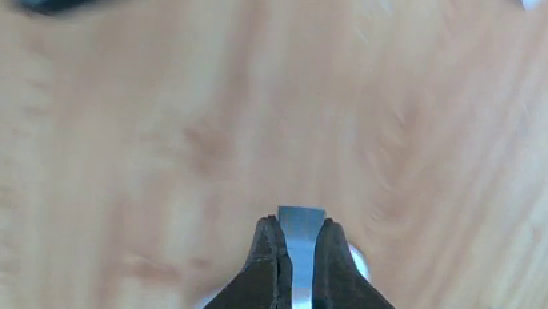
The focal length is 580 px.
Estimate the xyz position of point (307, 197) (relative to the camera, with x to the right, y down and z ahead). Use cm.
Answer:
(1.9, 2.4, 31.9)

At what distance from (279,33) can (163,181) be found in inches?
4.24

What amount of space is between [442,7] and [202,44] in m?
0.123

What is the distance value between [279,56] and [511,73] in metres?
0.116

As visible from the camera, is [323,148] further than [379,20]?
Yes

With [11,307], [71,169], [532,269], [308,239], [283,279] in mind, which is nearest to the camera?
[283,279]

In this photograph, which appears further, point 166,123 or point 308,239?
point 166,123

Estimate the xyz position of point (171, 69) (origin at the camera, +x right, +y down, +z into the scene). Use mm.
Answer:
(-54, -45, 311)

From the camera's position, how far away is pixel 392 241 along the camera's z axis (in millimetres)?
317

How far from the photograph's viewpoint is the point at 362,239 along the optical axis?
0.320 meters

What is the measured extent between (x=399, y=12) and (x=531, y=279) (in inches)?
6.39

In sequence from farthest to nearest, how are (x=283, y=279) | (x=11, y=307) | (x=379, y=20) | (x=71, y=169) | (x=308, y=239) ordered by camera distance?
(x=11, y=307) → (x=71, y=169) → (x=379, y=20) → (x=308, y=239) → (x=283, y=279)

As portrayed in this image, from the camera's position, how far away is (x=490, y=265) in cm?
31.0

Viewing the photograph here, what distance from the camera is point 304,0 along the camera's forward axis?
28.7cm

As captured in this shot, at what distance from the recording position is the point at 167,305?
1.174ft

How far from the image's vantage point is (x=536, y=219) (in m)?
0.297

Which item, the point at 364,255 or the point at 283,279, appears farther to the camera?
the point at 364,255

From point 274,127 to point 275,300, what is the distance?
22.1 cm

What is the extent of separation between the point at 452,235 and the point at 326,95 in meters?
0.103

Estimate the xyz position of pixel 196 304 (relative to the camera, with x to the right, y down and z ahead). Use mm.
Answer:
(-47, 92, 353)

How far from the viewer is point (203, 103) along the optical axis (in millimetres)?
314

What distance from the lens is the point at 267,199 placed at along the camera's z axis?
32.4cm

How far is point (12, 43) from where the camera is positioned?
32.4cm
